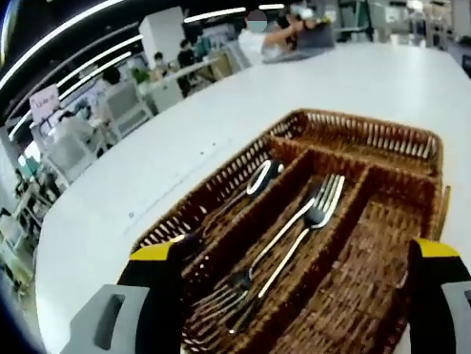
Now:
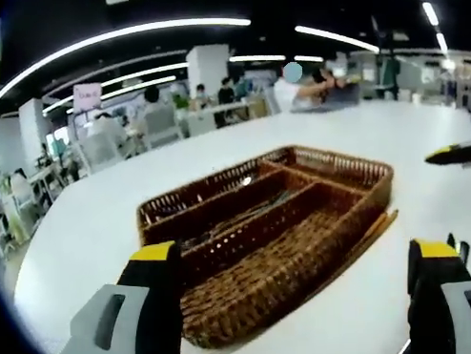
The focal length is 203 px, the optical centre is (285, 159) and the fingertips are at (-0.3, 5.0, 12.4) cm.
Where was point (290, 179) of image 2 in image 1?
[322, 161]
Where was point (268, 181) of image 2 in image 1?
[297, 172]
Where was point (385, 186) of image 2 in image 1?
[440, 162]
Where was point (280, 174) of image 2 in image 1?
[308, 156]
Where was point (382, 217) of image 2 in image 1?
[442, 199]
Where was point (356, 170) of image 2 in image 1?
[393, 138]
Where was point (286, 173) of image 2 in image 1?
[316, 153]
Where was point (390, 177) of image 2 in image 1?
[440, 149]
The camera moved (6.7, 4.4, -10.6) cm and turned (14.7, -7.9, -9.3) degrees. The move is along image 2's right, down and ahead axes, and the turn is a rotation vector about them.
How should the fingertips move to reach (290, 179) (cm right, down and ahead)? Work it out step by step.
Same point in image 1: (322, 161)
Lens distortion: small
Corrected for the turn = (322, 161) rotated by (-14.7, 7.9, 9.3) degrees = (349, 224)
Shift in x = 349 - 290 = 59 px
Pixels from centre = 349 - 285 = 64 px
Depth = (focal length * move right - pixels from centre * move ahead) / shift = (203 * 6.7 - 64 * (-10.6)) / 59 = (1360.1 - (-678.4)) / 59 = 2038.5 / 59 = 34.6 cm
Right of the camera: about 0.9 cm
Down from the camera: about 3.6 cm
From the fingertips = (right, down, depth) - fingertips = (0.9, 3.6, 34.6) - (-0.3, 5.0, 12.4) = (1.2, -1.4, 22.2) cm
Would closing now pinch that exact spot? no
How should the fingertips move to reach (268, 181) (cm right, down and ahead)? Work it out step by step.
Same point in image 1: (297, 172)
Lens distortion: small
Corrected for the turn = (297, 172) rotated by (-14.7, 7.9, 9.3) degrees = (320, 231)
Shift in x = 320 - 268 = 52 px
Pixels from centre = 320 - 285 = 35 px
Depth = (focal length * move right - pixels from centre * move ahead) / shift = (203 * 6.7 - 35 * (-10.6)) / 52 = (1360.1 - (-371)) / 52 = 1731.1 / 52 = 33.3 cm
Right of the camera: about -2.8 cm
Down from the camera: about 3.8 cm
From the fingertips = (right, down, depth) - fingertips = (-2.8, 3.8, 33.3) - (-0.3, 5.0, 12.4) = (-2.5, -1.2, 20.9) cm
Would closing now pinch that exact spot? no
